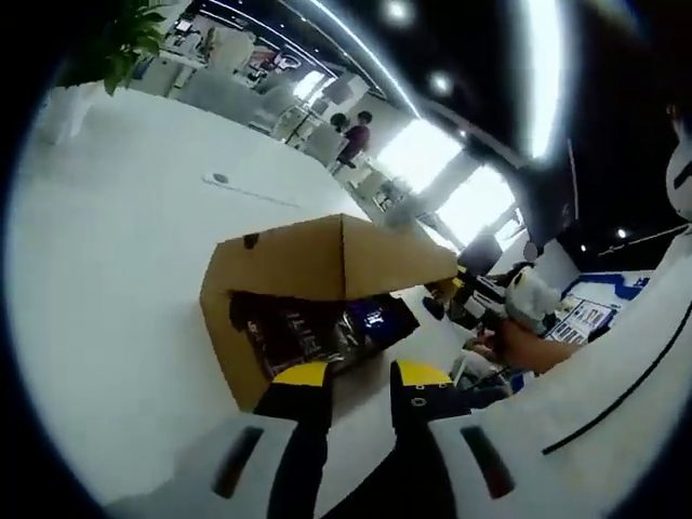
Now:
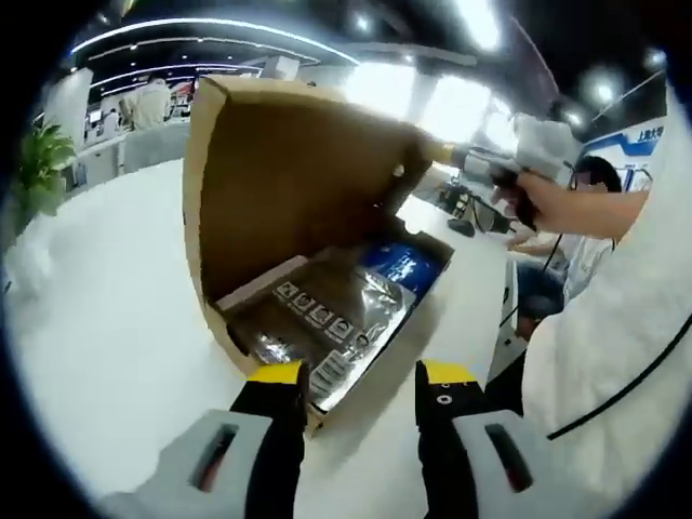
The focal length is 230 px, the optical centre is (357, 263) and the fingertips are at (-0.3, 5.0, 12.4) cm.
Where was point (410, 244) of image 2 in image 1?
[385, 304]
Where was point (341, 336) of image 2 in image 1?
[308, 350]
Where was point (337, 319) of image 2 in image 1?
[311, 336]
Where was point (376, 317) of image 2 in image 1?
[341, 349]
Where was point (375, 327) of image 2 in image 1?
[336, 355]
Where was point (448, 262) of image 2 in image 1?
[410, 332]
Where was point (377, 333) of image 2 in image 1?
[336, 361]
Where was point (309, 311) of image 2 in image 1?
[292, 320]
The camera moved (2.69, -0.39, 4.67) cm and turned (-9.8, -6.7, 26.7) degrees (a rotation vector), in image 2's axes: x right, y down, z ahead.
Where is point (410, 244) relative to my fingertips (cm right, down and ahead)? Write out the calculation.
Same point in image 1: (385, 304)
Lens distortion: small
Without the rotation = (385, 304) rotated by (9.8, 6.7, -26.7) degrees = (418, 243)
Parallax in x = 418 − 410 = 8 px, too small to triangulate
Estimated depth ≈ 33.4 cm
Right of the camera = (x − centre x) × depth ÷ focal length = (410 − 357) × 33.4 ÷ 230 = 7.7 cm
Down from the camera = (y − centre y) × depth ÷ focal length = (244 − 263) × 33.4 ÷ 230 = -2.8 cm
Offset = (right, down, depth) − fingertips = (7.7, -2.8, 33.4) − (-0.3, 5.0, 12.4) = (8.0, -7.8, 21.0) cm
Is that point where the fingertips would close? no
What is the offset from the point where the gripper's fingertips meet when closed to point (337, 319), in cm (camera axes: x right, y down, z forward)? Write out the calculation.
Same point in image 1: (311, 336)
Lens distortion: small
Without the rotation = (311, 336) rotated by (9.8, 6.7, -26.7) degrees = (366, 301)
Parallax in x = 366 − 337 = 29 px
Pixels from centre = 366 − 357 = 9 px
Depth = (focal length × move right − pixels from centre × move ahead) ÷ parallax = (230 × 2.69 − 9 × 4.67) ÷ 29 = (618.7 − 42.03) ÷ 29 = 576.67 ÷ 29 = 19.9 cm
Right of the camera ≈ -1.8 cm
Down from the camera ≈ 5.0 cm
Offset = (right, down, depth) − fingertips = (-1.8, 5.0, 19.9) − (-0.3, 5.0, 12.4) = (-1.5, 0.0, 7.5) cm
Is that point where the fingertips would close? no
